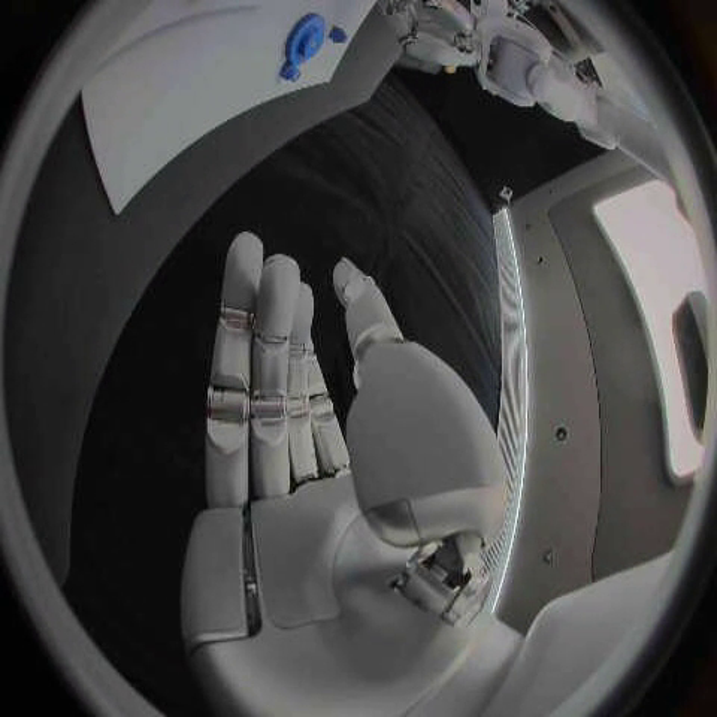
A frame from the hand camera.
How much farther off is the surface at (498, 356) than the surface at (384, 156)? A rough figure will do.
The gap is 30 cm.
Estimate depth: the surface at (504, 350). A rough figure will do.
About 127 cm.
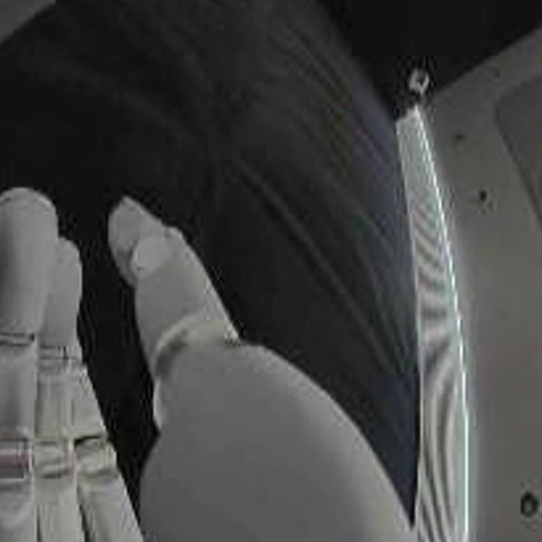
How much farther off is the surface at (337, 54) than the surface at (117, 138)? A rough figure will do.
The gap is 149 cm.
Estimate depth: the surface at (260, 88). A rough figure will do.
About 126 cm.
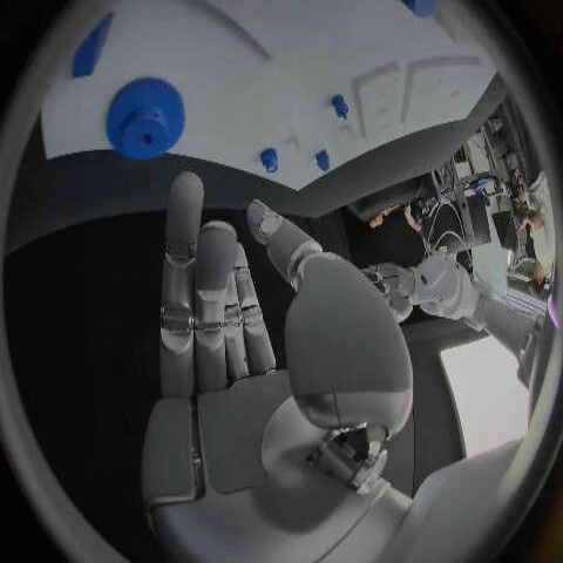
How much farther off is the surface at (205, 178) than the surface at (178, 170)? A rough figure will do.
The gap is 4 cm.
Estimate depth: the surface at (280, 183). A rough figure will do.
About 27 cm.
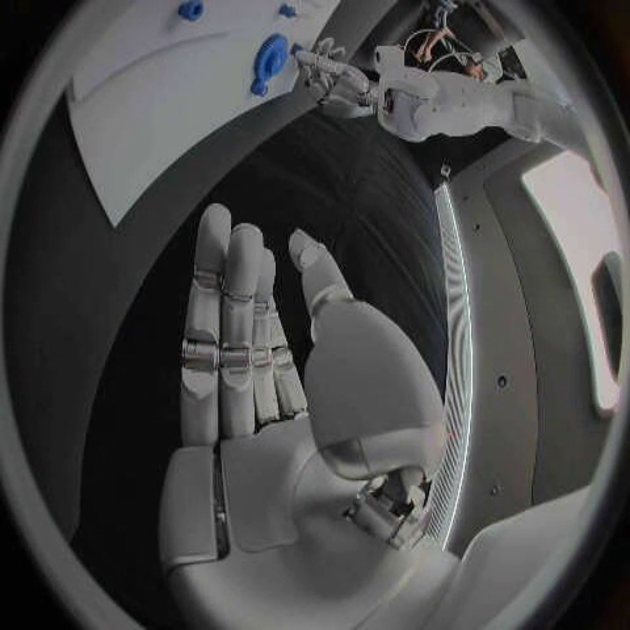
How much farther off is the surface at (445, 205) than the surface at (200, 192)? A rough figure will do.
The gap is 155 cm.
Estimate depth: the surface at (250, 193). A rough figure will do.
About 61 cm.
